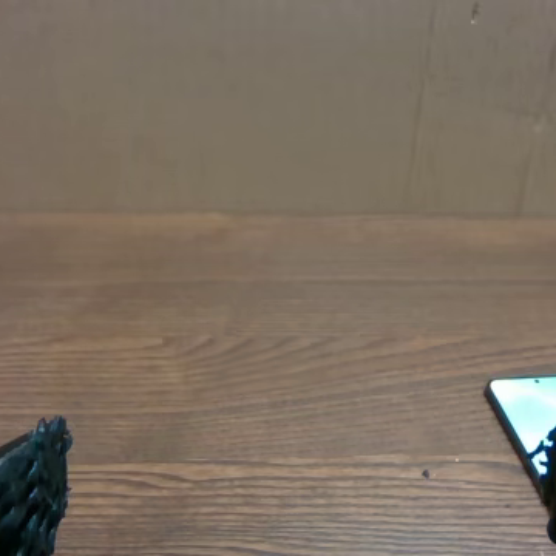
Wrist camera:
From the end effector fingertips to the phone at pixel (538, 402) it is 29.0 centimetres.
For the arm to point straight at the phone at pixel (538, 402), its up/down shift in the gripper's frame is 15.1 centimetres down.
